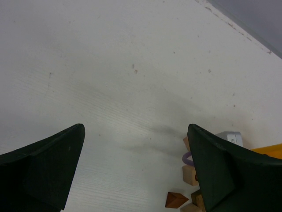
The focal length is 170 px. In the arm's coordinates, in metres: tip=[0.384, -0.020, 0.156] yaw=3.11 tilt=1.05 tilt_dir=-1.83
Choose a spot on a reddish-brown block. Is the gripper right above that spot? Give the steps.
Reddish-brown block: at (176, 199)
Going straight down, the gripper lands at: (104, 135)
Error right in the image ≈ 0.135 m
Error up in the image ≈ -0.117 m
Image right, in the arm's axes = (cos(yaw), sin(yaw)) = (cos(3.11), sin(3.11)) = (-1.000, 0.032)
Image up, in the arm's axes = (-sin(yaw), cos(yaw)) = (-0.032, -1.000)
Move = error right · image right + error up · image up = 0.135 · (-1.000, 0.032) + (-0.117) · (-0.032, -1.000) = (-0.131, 0.121) m
Goal = tip + move = (0.384, -0.020) + (-0.131, 0.121) = (0.253, 0.101) m
Distance to move = √((-0.131)² + 0.121²) = 0.178 m
Lined up (within 0.02 m)? 0.178 ≥ 0.02, so no
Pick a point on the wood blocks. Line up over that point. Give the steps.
Wood blocks: at (190, 175)
Going straight down, the gripper lands at: (104, 135)
Error right in the image ≈ 0.161 m
Error up in the image ≈ -0.075 m
Image right, in the arm's axes = (cos(yaw), sin(yaw)) = (cos(3.11), sin(3.11)) = (-1.000, 0.032)
Image up, in the arm's axes = (-sin(yaw), cos(yaw)) = (-0.032, -1.000)
Move = error right · image right + error up · image up = 0.161 · (-1.000, 0.032) + (-0.075) · (-0.032, -1.000) = (-0.159, 0.080) m
Goal = tip + move = (0.384, -0.020) + (-0.159, 0.080) = (0.225, 0.060) m
Distance to move = √((-0.159)² + 0.080²) = 0.178 m
Lined up before moving (within 0.02 m)? 0.178 ≥ 0.02, so no
